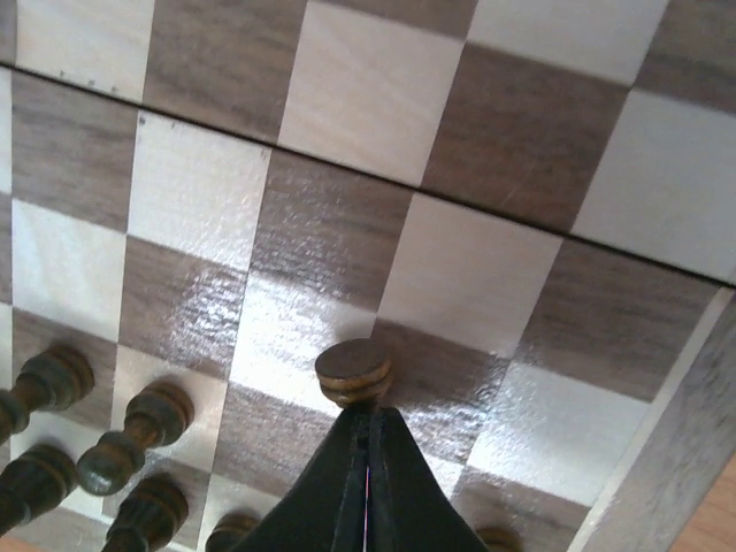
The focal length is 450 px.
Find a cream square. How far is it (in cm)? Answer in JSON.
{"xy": [372, 77], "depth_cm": 8.6}
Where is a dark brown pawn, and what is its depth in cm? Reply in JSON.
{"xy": [159, 413], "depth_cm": 10.8}
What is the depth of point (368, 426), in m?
0.082
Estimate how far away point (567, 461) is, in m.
0.102
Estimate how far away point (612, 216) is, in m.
0.086
